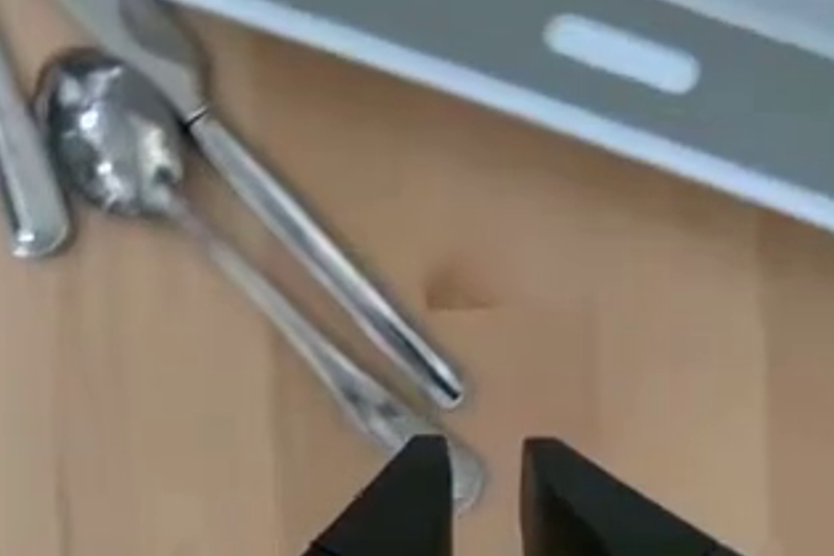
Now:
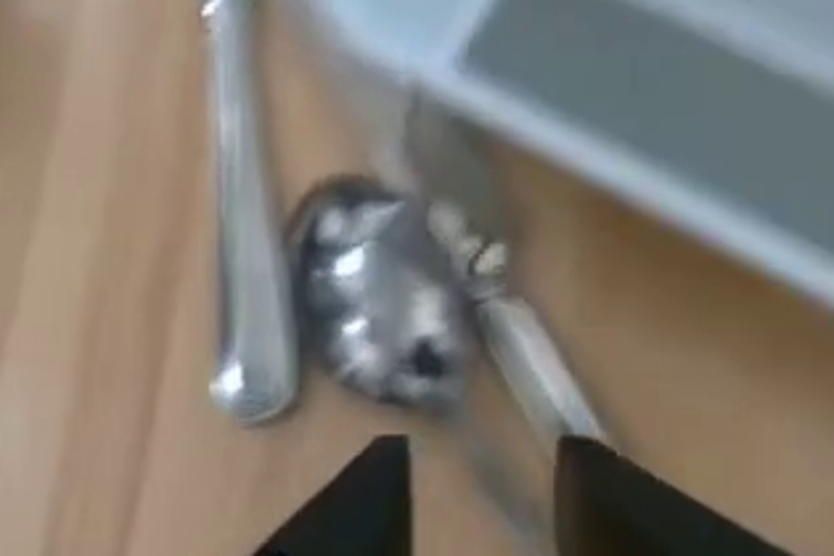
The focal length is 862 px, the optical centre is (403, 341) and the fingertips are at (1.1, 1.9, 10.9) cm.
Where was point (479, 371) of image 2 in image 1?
[202, 178]
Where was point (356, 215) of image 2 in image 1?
[87, 82]
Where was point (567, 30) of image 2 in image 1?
out of view
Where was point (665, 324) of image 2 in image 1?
[325, 116]
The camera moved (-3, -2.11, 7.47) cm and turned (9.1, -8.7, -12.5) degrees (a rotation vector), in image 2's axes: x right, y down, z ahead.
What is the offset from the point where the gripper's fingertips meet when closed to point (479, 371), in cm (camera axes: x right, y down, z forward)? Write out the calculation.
In image 1: (202, 178)
Lens distortion: small
Corrected for the turn = (202, 178) rotated by (-9.1, 8.7, 12.5) degrees = (362, 294)
Parallax in x = 362 - 479 = -117 px
Pixels from centre = 362 - 403 = -41 px
Depth = (focal length * move right - pixels from centre * move ahead) / parallax = (862 * (-3) - (-41) * 7.47) / (-117) = (-2586 - (-306.27)) / (-117) = -2279.73 / (-117) = 19.5 cm
Right of the camera = (x - centre x) * depth / focal length = (479 - 403) * 19.5 / 862 = 1.7 cm
Down from the camera = (y - centre y) * depth / focal length = (371 - 341) * 19.5 / 862 = 0.7 cm
Offset = (right, down, depth) - fingertips = (1.7, 0.7, 19.5) - (1.1, 1.9, 10.9) = (0.6, -1.2, 8.6) cm
Between the fingers? no
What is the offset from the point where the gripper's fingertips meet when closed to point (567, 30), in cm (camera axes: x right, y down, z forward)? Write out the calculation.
In image 1: out of view, so can't triangulate
Estimated depth ~ 19.6 cm
Right of the camera = (x - centre x) * depth / focal length = (567 - 403) * 19.6 / 862 = 3.7 cm
Down from the camera = (y - centre y) * depth / focal length = (30 - 341) * 19.6 / 862 = -7.1 cm
Offset = (right, down, depth) - fingertips = (3.7, -7.1, 19.6) - (1.1, 1.9, 10.9) = (2.6, -9.0, 8.7) cm
Between the fingers? no
